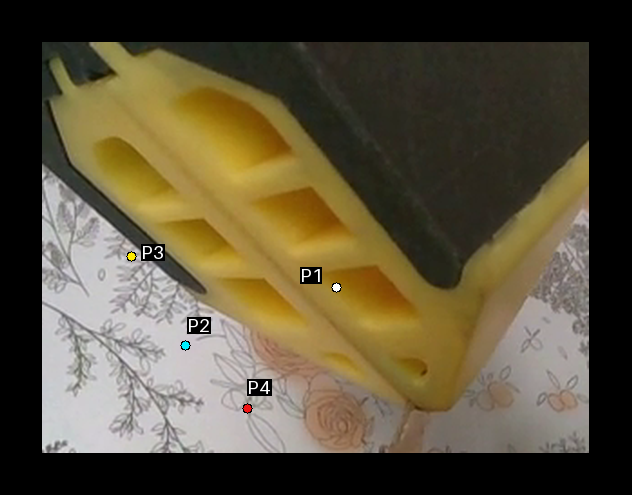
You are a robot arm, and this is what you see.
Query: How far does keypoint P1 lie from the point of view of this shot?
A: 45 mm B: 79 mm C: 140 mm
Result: B
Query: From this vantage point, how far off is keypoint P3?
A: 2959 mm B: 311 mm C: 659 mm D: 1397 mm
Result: B
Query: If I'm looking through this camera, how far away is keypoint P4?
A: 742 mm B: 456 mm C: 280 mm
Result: C
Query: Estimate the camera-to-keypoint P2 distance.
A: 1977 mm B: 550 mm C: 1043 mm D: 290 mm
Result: D
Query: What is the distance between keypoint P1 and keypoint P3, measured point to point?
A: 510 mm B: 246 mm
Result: B
